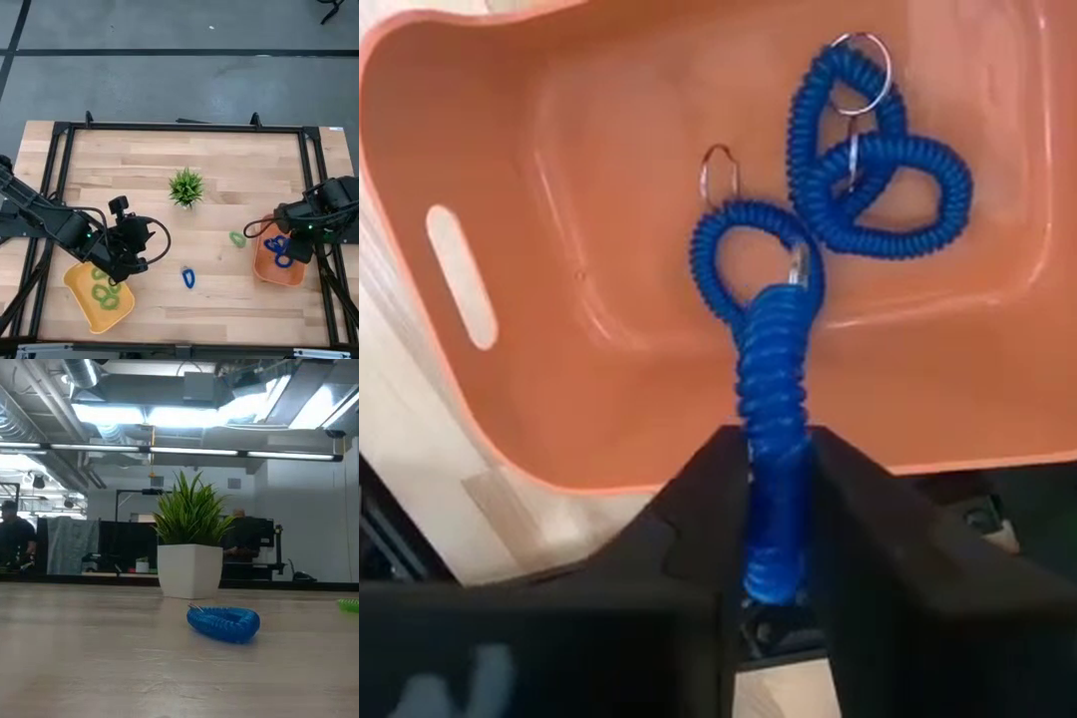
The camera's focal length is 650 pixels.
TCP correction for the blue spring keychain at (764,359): 0.3 centimeters to the left, 1.9 centimeters up.
